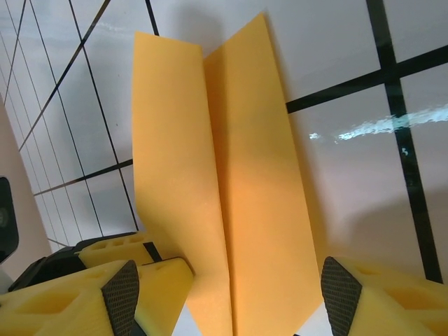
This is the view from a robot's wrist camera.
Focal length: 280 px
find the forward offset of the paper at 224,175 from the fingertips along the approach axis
approximately 0.050m

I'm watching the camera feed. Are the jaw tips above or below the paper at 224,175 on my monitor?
below

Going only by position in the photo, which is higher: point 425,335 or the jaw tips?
the jaw tips

